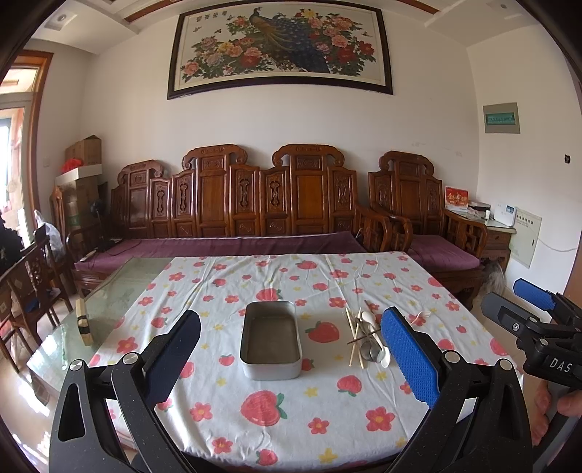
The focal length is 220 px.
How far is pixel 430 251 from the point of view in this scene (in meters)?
1.168

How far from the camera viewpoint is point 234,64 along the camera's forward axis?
1233 millimetres

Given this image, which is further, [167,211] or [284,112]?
[167,211]

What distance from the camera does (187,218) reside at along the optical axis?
5.037 feet

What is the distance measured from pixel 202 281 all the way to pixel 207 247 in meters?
0.650

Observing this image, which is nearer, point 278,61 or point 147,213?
point 278,61

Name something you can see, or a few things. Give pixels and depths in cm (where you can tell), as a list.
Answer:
- carved wooden sofa (255, 218): 154.5 cm
- table (120, 291): 64.1 cm
- empty metal tray (271, 340): 49.1 cm
- small wooden block (83, 322)

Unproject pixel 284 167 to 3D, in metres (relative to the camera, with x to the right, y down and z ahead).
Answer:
(-0.043, -0.562, 1.507)

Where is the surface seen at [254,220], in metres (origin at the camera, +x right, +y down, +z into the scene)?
(-0.251, -0.192, 1.546)

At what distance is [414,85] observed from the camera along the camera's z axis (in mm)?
1285

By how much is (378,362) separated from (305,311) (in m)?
0.251

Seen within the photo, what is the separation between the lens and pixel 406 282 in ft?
2.353

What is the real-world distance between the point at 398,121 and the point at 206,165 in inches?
59.98

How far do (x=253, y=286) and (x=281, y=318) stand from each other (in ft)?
0.641

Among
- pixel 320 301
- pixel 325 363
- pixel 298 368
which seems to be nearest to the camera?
pixel 298 368

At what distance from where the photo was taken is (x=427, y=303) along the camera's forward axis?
0.589 m

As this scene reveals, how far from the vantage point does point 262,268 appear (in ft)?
2.763

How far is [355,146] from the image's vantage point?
1499mm
